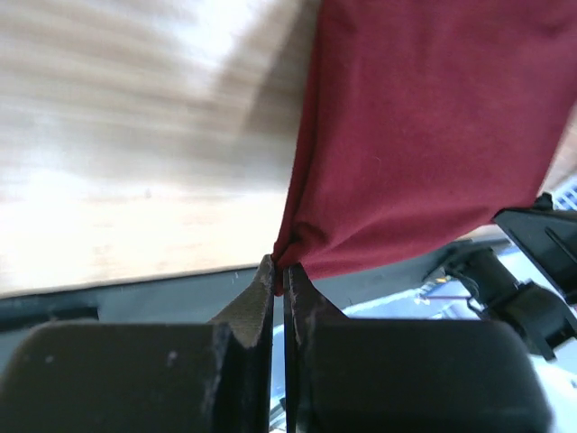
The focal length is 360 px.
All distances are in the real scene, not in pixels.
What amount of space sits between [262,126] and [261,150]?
13mm

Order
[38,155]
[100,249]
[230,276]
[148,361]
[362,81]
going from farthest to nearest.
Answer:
[230,276] > [100,249] > [362,81] > [38,155] > [148,361]

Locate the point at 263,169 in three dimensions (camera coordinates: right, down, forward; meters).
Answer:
(-0.013, -0.024, 0.175)

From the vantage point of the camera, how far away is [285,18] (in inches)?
4.75

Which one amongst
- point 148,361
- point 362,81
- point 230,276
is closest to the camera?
point 148,361

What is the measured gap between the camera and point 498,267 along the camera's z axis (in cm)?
49.2

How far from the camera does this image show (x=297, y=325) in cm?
7.6

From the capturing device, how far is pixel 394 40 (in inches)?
5.59

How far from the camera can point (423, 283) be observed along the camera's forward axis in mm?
520

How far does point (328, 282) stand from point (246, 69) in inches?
9.70

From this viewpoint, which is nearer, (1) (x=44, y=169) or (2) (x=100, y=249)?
(1) (x=44, y=169)

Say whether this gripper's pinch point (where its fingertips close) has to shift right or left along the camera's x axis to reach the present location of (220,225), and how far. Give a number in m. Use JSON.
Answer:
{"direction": "left", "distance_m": 0.034}

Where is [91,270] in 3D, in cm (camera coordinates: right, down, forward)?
(-9.7, 2.5, 17.3)

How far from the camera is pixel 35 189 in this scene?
126mm

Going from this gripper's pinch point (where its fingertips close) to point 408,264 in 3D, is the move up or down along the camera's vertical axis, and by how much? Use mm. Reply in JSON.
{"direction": "down", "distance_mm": 37}

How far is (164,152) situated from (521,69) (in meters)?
0.193

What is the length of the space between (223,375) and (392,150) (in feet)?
0.498

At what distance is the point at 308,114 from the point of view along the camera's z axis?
140mm

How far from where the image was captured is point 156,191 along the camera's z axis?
154 mm

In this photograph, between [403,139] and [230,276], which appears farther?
[230,276]

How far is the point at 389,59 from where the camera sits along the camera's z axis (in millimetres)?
146

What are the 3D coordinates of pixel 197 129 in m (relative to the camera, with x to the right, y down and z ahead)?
(-0.036, -0.035, 0.139)

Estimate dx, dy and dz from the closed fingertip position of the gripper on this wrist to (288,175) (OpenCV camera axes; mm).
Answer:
(3, -41, 38)

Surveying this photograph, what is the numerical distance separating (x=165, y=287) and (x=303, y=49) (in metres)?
0.154

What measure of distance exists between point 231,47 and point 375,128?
0.072 metres

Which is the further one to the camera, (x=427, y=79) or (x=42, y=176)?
(x=427, y=79)

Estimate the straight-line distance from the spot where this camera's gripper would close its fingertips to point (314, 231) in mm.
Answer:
19
